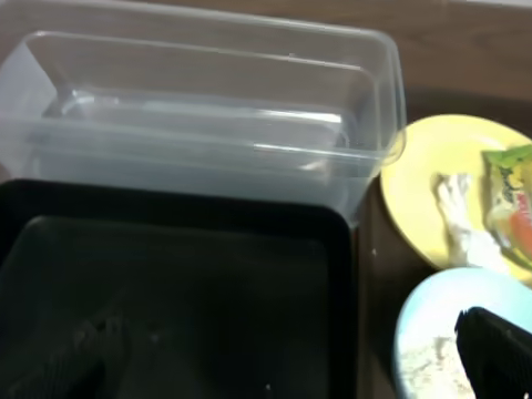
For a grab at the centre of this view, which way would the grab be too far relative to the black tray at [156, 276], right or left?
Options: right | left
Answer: right
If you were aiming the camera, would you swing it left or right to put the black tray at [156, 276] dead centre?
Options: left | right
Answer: left
